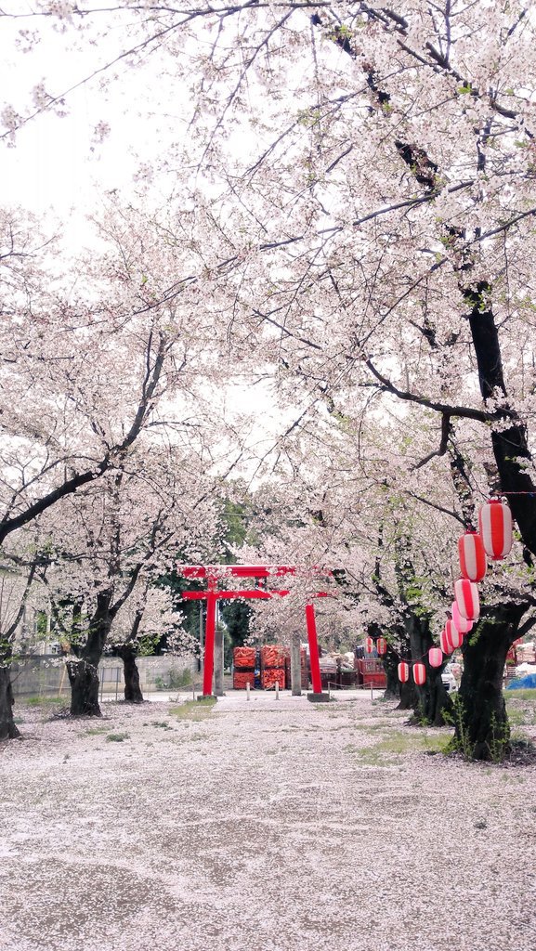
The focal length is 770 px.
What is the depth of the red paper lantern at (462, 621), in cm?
889.1
